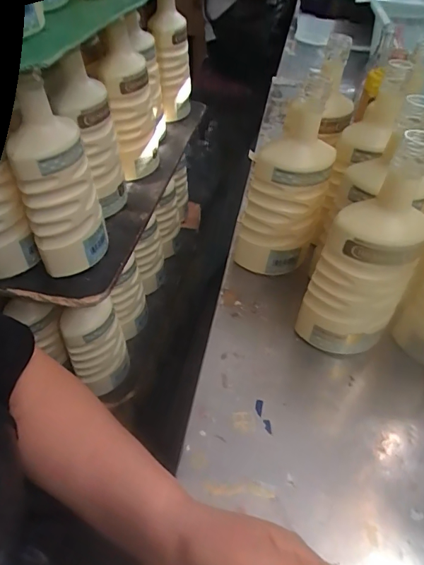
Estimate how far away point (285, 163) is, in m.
0.486
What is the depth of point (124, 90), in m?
0.584
